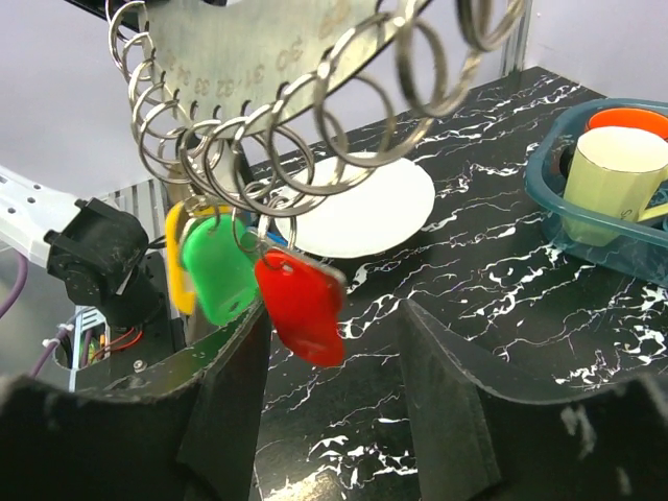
From the round white plate at pixel column 367, row 219, is the gripper toward the left or right edge of the image? left
does moving the red-headed key to the round white plate at pixel column 367, row 219 mean bringing it closer to the camera or farther from the camera? farther
In the photo, compared with the round white plate at pixel column 367, row 219, is the red-headed key down or up? down
